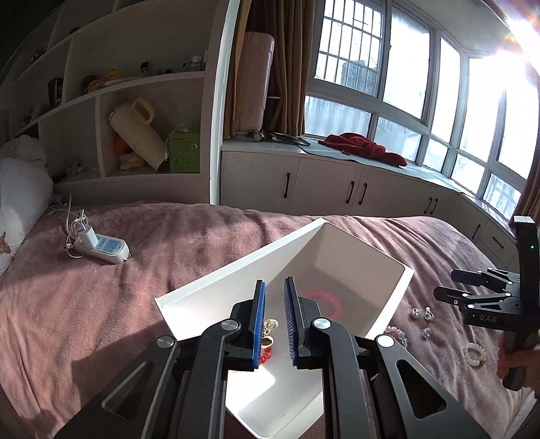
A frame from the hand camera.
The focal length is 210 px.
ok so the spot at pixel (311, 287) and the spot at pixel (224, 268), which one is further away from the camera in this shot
spot at pixel (311, 287)
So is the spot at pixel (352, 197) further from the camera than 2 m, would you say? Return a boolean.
False
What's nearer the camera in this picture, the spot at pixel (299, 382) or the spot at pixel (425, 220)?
spot at pixel (299, 382)
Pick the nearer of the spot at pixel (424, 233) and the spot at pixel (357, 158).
spot at pixel (424, 233)
